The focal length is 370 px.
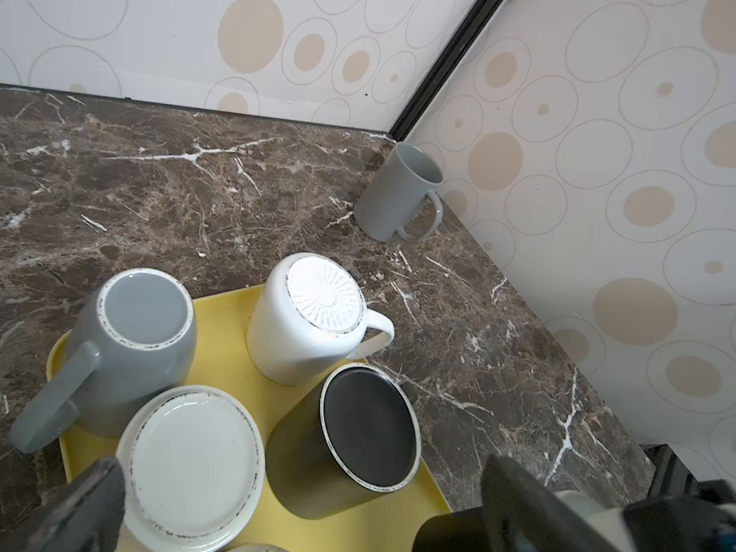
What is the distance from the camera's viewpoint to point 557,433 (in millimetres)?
535

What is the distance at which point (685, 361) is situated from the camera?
0.65 metres

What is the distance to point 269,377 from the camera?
1.055 ft

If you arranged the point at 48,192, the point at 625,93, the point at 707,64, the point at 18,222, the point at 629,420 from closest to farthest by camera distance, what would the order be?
1. the point at 18,222
2. the point at 48,192
3. the point at 707,64
4. the point at 625,93
5. the point at 629,420

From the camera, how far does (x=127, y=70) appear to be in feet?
1.43

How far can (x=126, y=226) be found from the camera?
32.7 cm

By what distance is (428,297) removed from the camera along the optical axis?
21.71 inches

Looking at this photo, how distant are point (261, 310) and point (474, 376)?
0.32 metres

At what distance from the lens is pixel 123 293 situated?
18.9cm

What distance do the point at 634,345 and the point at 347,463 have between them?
2.095 ft

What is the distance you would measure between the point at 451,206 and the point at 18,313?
0.78 metres

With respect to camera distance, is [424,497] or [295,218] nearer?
[424,497]

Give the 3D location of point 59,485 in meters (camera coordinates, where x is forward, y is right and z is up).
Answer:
(0.202, -0.195, -0.124)

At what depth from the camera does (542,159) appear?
72.9 cm

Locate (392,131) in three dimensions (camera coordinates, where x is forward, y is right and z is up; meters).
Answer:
(0.880, 0.050, 0.319)

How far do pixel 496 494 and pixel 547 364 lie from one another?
0.58m

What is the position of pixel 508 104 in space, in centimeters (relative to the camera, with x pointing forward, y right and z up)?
(75.1, 25.7, 30.7)

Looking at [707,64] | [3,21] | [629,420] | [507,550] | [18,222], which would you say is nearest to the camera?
[507,550]

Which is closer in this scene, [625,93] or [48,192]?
[48,192]

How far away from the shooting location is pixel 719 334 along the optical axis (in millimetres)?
624

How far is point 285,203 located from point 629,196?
0.55 m

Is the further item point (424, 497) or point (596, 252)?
point (596, 252)

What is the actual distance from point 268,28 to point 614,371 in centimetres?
77.1
